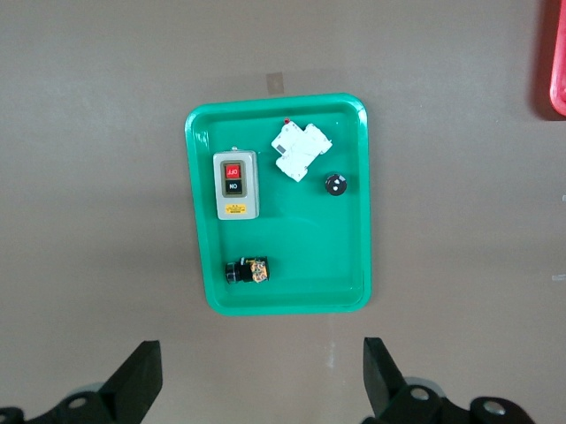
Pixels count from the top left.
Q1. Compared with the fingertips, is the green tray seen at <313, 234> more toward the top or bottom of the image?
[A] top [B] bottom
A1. A

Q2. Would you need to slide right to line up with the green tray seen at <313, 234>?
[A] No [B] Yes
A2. B

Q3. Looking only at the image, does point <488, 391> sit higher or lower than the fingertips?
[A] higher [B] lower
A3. B

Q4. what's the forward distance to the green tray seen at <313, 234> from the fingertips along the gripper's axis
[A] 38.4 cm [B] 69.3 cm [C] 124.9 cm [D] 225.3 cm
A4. A

